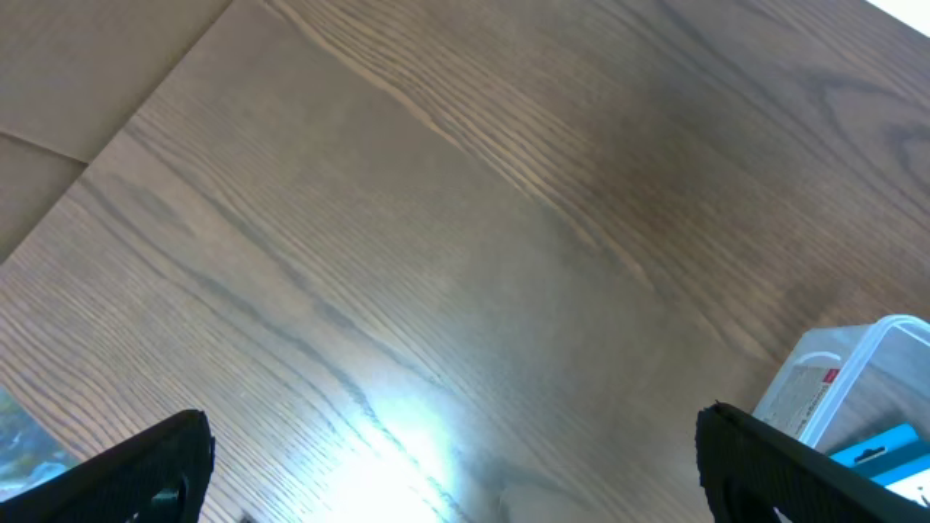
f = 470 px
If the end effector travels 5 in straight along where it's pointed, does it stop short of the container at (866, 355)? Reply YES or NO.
YES.
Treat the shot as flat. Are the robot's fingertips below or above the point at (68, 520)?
Above.
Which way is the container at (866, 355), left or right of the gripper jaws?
Right.
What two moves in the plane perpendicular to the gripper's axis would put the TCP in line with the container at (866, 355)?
10.6 in to the right, 4.9 in down.
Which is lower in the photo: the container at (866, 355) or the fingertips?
The fingertips.
